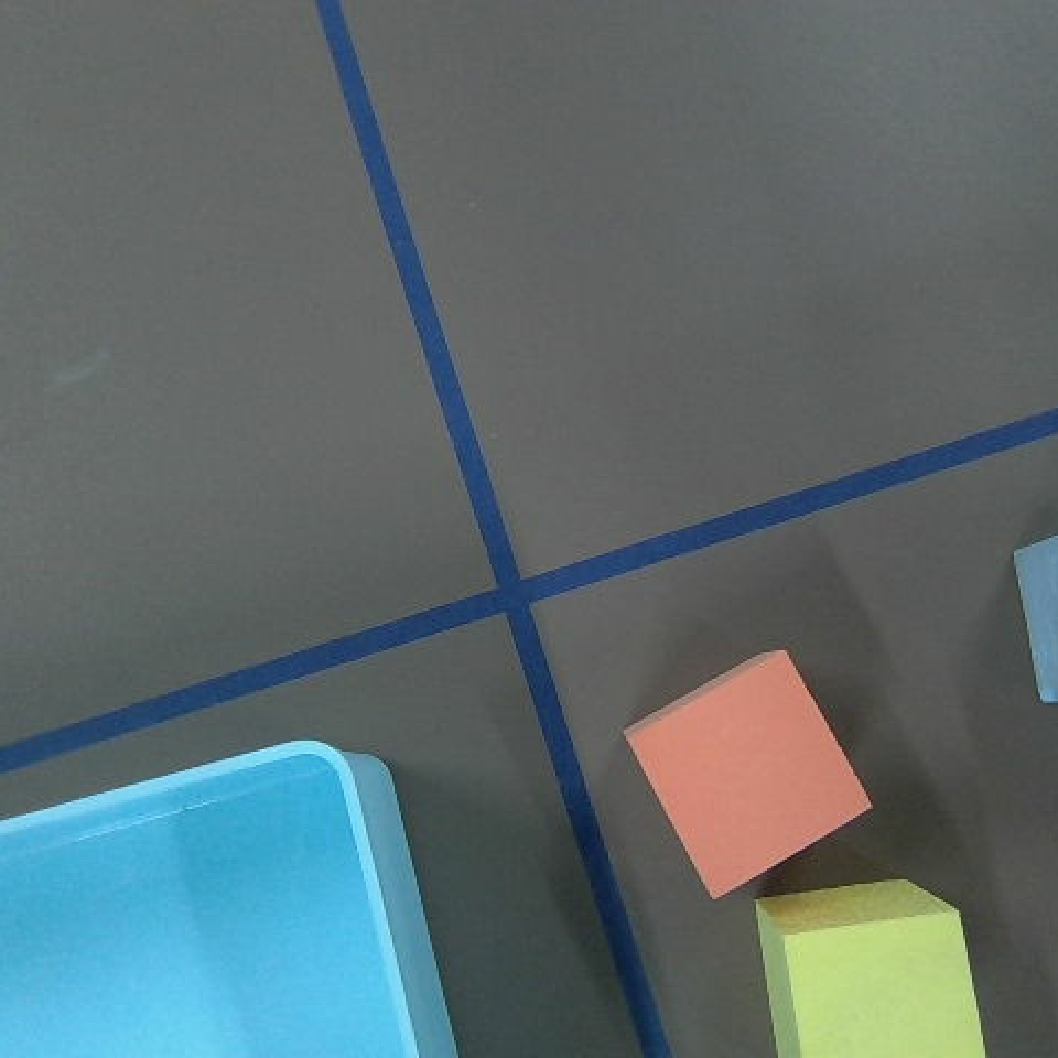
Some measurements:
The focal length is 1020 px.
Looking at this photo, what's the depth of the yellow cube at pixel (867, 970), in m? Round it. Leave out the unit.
0.33
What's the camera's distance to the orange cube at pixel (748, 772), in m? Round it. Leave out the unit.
0.34
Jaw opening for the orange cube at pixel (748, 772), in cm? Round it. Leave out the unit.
6
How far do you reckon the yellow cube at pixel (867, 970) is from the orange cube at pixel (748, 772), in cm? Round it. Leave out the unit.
7
